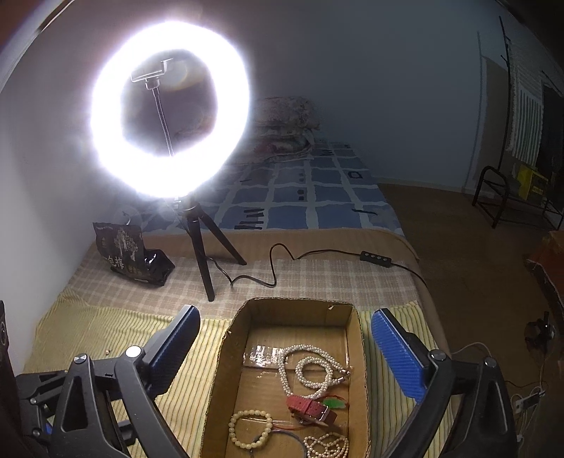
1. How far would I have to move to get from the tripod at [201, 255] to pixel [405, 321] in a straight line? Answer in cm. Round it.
38
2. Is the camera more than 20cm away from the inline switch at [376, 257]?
yep
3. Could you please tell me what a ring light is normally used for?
Lighting photos or videos
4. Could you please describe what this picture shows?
A lit ring light on a tripod stands on a bed behind an open cardboard box holding beaded jewellery and a red strap, with black and blue gripper arms on either side.
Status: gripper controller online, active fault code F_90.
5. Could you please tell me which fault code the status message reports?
F_90
